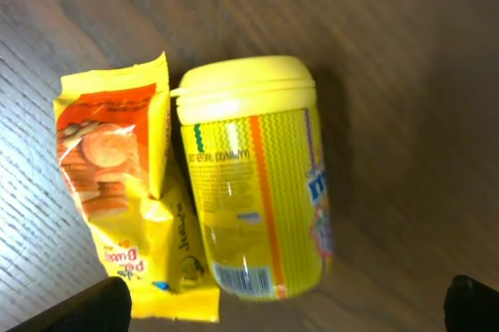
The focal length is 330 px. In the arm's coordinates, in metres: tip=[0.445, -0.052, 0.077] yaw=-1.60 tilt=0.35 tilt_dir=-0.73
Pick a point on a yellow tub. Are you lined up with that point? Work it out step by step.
Yellow tub: at (255, 174)
Where the gripper would land: (263, 259)
Gap right in the picture ≈ -0.003 m
Gap up in the picture ≈ 0.033 m
Picture right, in the arm's axes = (cos(yaw), sin(yaw)) = (cos(-1.60), sin(-1.60)) = (-0.029, -1.000)
Picture up, in the arm's axes = (-sin(yaw), cos(yaw)) = (1.000, -0.029)
Move = gap right · picture right + gap up · picture up = -0.003 · (-0.029, -1.000) + 0.033 · (1.000, -0.029) = (0.033, 0.002) m
Target = tip + move = (0.445, -0.052) + (0.033, 0.002) = (0.478, -0.050) m
Distance to move = √(0.033² + 0.002²) = 0.033 m
Lined up (within 0.02 m)? 0.033 ≥ 0.02, so no
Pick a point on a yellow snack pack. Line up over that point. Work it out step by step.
Yellow snack pack: at (122, 174)
Where the gripper would land: (263, 259)
Gap right in the picture ≈ -0.054 m
Gap up in the picture ≈ 0.030 m
Picture right, in the arm's axes = (cos(yaw), sin(yaw)) = (cos(-1.60), sin(-1.60)) = (-0.029, -1.000)
Picture up, in the arm's axes = (-sin(yaw), cos(yaw)) = (1.000, -0.029)
Move = gap right · picture right + gap up · picture up = -0.054 · (-0.029, -1.000) + 0.030 · (1.000, -0.029) = (0.032, 0.053) m
Target = tip + move = (0.445, -0.052) + (0.032, 0.053) = (0.477, 0.001) m
Distance to move = √(0.032² + 0.053²) = 0.062 m
Lined up to begin with (within 0.02 m)? 0.062 ≥ 0.02, so no
